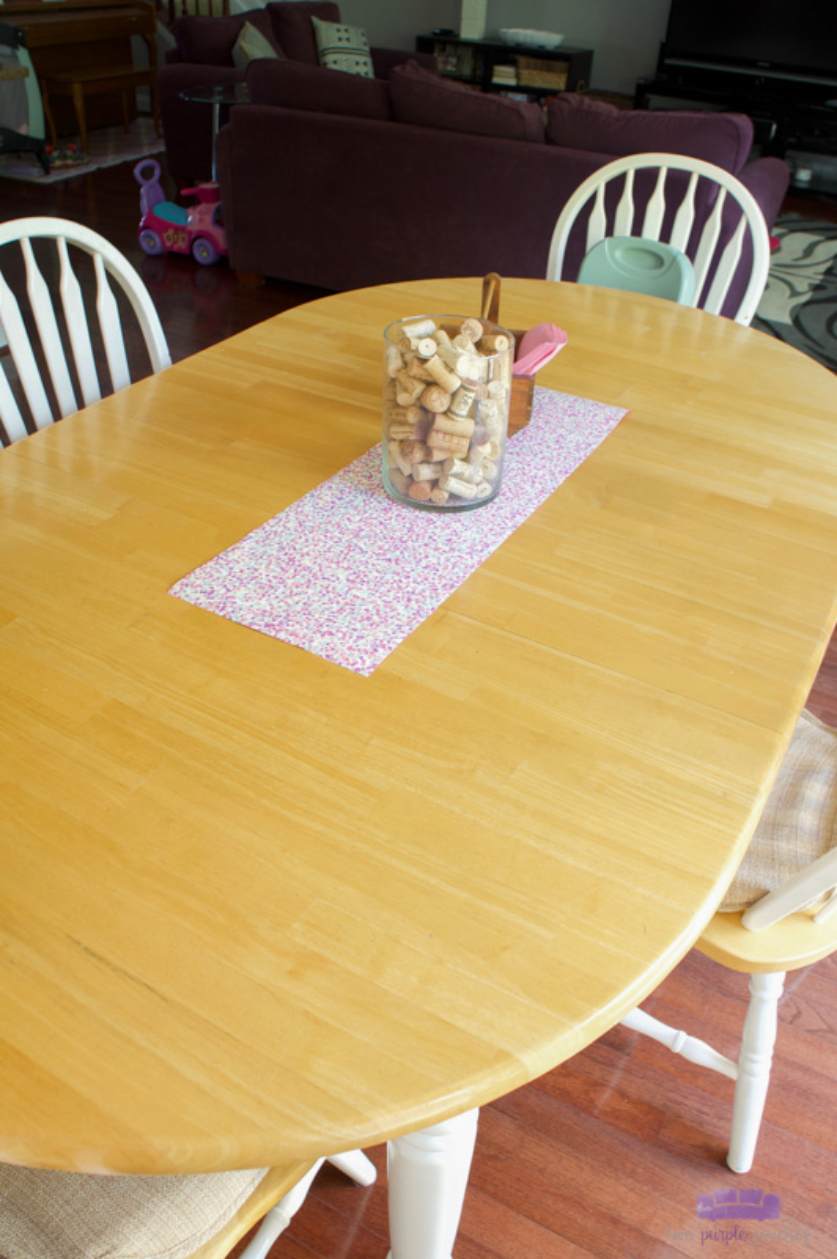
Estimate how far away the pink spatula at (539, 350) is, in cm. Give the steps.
Edge pixels: (560, 328), (513, 376)
Real size ≈ 9.4 cm
Size in pixels = √((560 - 513)² + (376 - 328)²) = 67 px
Focal length ≈ 950 px
Distance from the camera = focal length · real size / size in pixels = 950 · 9.4 / 67 = 133.3 cm
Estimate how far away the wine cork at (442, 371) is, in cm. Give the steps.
Edge pixels: (428, 359), (456, 390)
Real size ≈ 4.6 cm
Size in pixels = √((456 - 428)² + (390 - 359)²) = 42 px
Distance from the camera = focal length · real size / size in pixels = 950 · 4.6 / 42 = 104.0 cm
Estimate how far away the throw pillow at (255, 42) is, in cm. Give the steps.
Edge pixels: (234, 65), (277, 52)
Real size ≈ 22.9 cm
Size in pixels = √((277 - 234)² + (65 - 52)²) = 45 px
Distance from the camera = focal length · real size / size in pixels = 950 · 22.9 / 45 = 483.4 cm
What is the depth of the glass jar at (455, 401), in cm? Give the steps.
Edge pixels: (449, 318), (443, 510)
Real size ≈ 21.9 cm
Size in pixels = √((449 - 443)² + (510 - 318)²) = 192 px
Distance from the camera = focal length · real size / size in pixels = 950 · 21.9 / 192 = 108.4 cm
